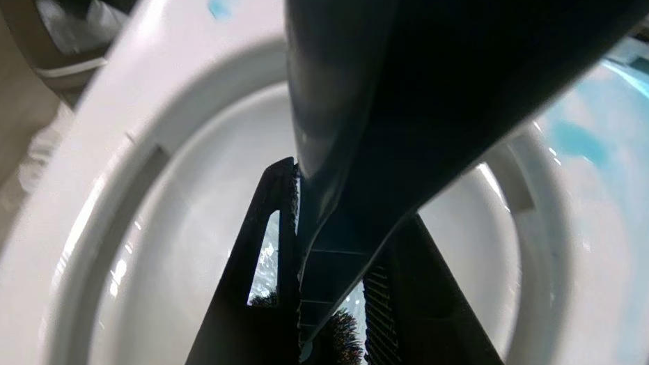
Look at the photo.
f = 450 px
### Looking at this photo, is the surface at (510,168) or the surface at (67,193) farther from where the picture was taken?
surface at (510,168)

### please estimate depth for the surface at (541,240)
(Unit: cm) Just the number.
31.9

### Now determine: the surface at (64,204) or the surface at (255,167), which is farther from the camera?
surface at (255,167)

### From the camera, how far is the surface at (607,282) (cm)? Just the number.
28.2

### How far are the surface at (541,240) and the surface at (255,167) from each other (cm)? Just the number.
23.0

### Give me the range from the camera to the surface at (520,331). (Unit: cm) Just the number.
31.2

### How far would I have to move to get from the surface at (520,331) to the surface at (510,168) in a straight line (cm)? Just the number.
11.5

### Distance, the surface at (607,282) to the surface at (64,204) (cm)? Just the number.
33.0

